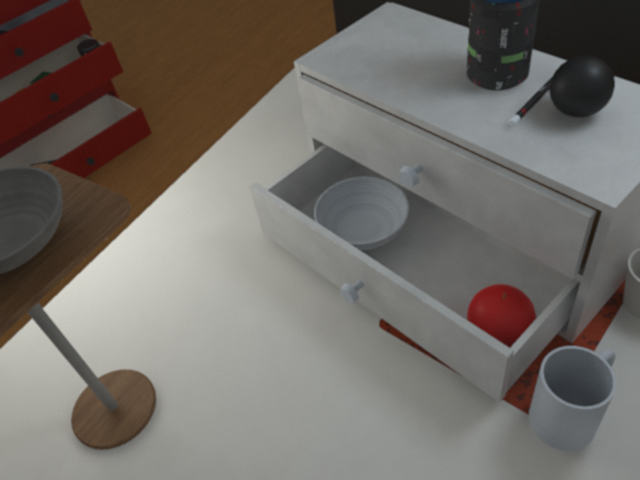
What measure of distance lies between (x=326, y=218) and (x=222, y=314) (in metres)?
0.21

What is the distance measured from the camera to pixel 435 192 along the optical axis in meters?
0.77

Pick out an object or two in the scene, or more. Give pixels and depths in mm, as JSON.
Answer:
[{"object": "bowl", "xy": [363, 211], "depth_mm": 947}, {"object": "pen", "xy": [530, 104], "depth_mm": 704}, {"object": "ball", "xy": [582, 86], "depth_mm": 642}, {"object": "mug", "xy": [574, 386], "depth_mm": 704}]

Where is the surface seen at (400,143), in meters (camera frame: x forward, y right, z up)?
(0.762, 0.101, 0.121)

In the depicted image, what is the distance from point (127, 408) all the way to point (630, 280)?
65.3 centimetres

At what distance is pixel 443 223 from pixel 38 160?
5.974 ft

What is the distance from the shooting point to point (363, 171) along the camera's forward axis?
1015 millimetres

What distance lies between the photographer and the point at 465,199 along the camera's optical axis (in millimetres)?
734

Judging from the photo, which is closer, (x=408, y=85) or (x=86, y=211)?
(x=86, y=211)

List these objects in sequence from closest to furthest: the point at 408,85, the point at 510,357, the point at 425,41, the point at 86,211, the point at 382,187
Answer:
the point at 86,211 < the point at 510,357 < the point at 408,85 < the point at 425,41 < the point at 382,187

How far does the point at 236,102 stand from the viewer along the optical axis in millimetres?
2356

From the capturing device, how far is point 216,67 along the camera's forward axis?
8.367 ft

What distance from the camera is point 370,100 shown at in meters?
0.77

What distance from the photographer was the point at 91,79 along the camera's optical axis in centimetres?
201.9

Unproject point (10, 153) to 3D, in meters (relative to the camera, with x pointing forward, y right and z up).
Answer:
(2.146, -1.095, 0.306)

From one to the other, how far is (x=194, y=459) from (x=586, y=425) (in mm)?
446

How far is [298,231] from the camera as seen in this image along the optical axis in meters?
0.85

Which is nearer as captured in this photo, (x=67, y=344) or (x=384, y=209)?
(x=67, y=344)
